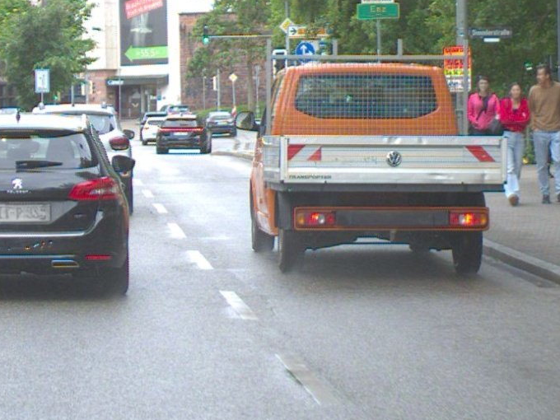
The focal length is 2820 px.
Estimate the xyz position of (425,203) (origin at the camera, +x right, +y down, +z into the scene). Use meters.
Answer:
(1.36, -0.06, 26.53)

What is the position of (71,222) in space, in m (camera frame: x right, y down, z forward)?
(-1.58, 0.10, 21.31)

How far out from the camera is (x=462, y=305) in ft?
73.5

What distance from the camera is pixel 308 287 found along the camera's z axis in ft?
80.0

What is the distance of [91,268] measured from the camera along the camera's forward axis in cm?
2132

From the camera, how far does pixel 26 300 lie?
22.7m

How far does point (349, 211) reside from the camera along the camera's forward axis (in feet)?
81.6

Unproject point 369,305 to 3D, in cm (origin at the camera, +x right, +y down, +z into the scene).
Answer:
(70, 74, 2229)

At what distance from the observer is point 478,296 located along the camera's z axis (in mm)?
23519

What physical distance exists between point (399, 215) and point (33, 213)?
5.46 meters

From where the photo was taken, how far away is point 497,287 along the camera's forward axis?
2478cm

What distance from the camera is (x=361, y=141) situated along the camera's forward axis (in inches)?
1042

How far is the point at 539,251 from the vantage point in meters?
28.4
